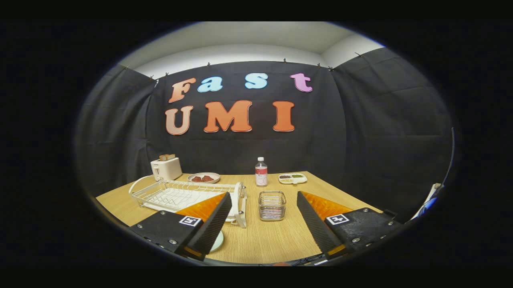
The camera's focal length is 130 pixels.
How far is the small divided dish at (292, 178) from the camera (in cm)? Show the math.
Physical span: about 16.8 cm
Edge pixels: (278, 179), (307, 179)
Apparent span = 307 - 278 = 29 px
Depth = focal length * physical span / apparent span = 130 * 16.8 / 29 = 75.3 cm
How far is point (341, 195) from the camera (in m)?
0.474
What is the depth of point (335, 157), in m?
0.889
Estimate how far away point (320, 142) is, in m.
0.892
